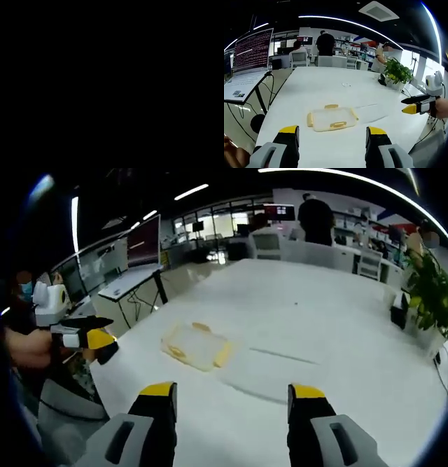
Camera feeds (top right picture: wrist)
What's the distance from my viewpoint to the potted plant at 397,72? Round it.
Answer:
0.65m
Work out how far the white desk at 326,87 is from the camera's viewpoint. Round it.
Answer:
0.55m
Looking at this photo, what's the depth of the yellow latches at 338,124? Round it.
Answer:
0.25m
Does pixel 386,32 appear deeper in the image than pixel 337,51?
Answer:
No
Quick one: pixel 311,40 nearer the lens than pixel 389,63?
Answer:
No
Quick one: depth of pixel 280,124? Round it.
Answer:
0.22m
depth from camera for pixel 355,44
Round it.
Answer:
5.35m
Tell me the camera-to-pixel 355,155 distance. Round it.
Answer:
0.17m
